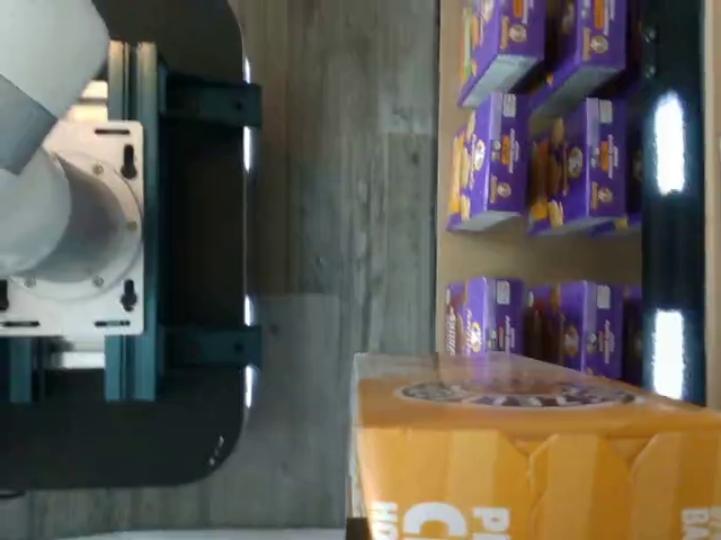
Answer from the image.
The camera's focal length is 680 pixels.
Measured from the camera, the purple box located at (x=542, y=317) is 0.915 metres away.
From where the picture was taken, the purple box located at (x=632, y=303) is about 0.868 metres away.
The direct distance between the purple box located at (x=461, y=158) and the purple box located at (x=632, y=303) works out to 0.289 metres.
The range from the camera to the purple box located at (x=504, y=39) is 0.793 metres.
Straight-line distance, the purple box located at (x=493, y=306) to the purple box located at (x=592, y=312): 0.118 metres.
